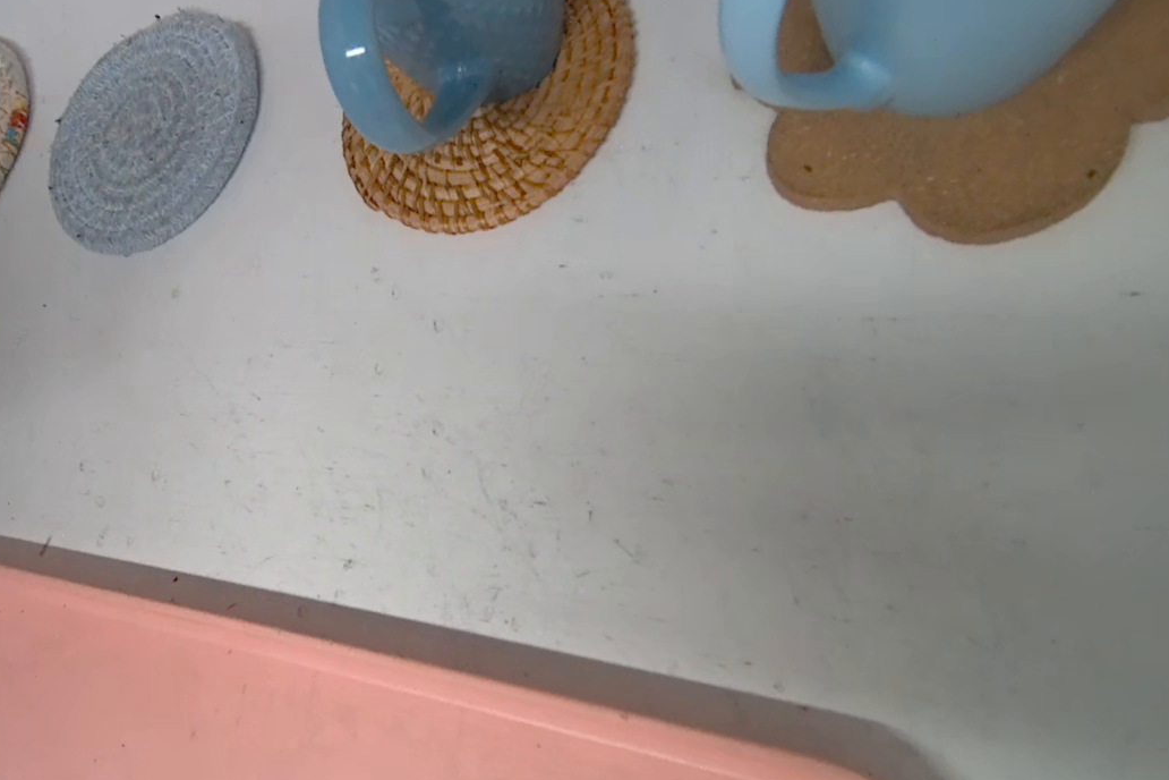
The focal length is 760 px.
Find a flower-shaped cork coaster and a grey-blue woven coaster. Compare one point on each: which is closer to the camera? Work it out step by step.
Flower-shaped cork coaster: at (989, 176), depth ≈ 19.9 cm
Grey-blue woven coaster: at (165, 104), depth ≈ 32.2 cm
Depths: 19.9 < 32.2
Answer: flower-shaped cork coaster
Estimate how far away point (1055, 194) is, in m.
0.192
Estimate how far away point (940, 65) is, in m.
0.181
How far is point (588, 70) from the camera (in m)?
0.252
